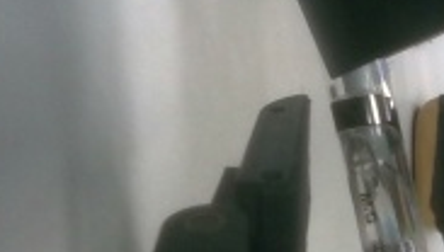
Query: Tell me the distance from the camera to the surface at [13, 251]. Use m. Tell me briefly.
Result: Approximately 0.099 metres.
Query: Tell me the distance from the camera to the surface at [78, 229]. Use m. Tell me briefly.
Result: Approximately 0.110 metres.
Query: Tell me the distance from the camera to the surface at [28, 103]. Use m. Tell me briefly.
Result: Approximately 0.103 metres.
